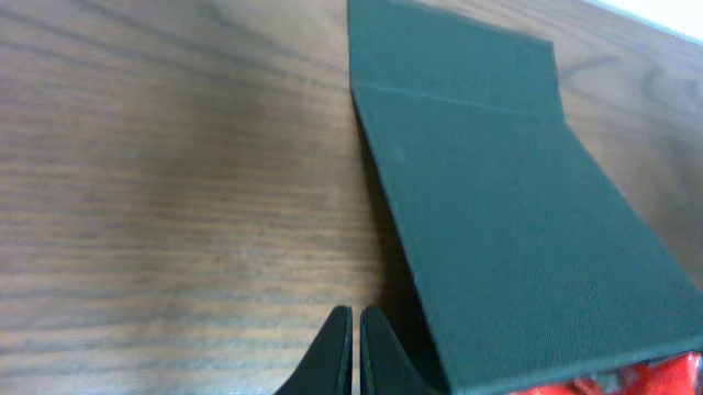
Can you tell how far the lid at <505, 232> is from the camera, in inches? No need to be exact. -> 7in
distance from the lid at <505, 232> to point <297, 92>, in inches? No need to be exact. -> 6in
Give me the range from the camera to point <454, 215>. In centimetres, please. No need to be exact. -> 18cm
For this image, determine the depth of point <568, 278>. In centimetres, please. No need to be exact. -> 18cm
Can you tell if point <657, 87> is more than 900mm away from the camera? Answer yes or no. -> no
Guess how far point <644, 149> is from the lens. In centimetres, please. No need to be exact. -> 35cm
